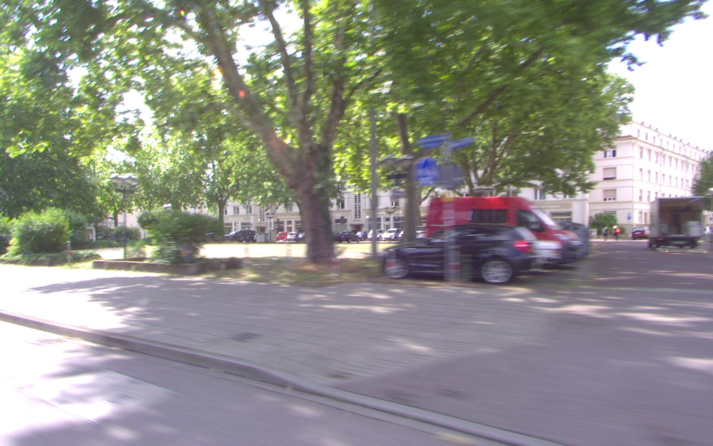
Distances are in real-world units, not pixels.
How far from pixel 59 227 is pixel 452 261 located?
59.7ft

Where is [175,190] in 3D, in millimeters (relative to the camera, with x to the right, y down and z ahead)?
(-23719, -4072, 54491)

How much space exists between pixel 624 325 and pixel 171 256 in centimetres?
1203

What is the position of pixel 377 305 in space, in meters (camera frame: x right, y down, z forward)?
(0.39, 1.47, 7.68)

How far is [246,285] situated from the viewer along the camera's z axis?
10.3m

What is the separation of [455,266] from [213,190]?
4986 cm

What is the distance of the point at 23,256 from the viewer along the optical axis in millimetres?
18642

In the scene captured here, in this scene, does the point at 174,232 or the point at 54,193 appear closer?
the point at 174,232

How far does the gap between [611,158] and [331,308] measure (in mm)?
65007

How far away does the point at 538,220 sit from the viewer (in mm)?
14113

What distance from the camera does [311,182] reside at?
45.2 ft

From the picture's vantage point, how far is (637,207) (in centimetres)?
6014

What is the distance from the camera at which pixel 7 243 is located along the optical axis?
2293cm

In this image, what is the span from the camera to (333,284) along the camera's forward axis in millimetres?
10379

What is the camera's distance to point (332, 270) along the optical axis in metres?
13.0

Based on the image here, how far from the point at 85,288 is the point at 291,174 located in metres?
6.52

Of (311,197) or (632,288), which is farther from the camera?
(311,197)

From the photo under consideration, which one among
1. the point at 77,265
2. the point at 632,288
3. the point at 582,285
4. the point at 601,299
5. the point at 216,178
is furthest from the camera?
the point at 216,178

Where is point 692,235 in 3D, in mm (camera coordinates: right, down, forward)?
(19786, 743, 24786)

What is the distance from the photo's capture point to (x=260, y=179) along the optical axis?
4651 centimetres

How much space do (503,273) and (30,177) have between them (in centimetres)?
4920

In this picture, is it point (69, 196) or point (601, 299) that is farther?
point (69, 196)

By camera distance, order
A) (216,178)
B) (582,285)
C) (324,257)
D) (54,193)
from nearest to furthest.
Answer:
1. (582,285)
2. (324,257)
3. (54,193)
4. (216,178)
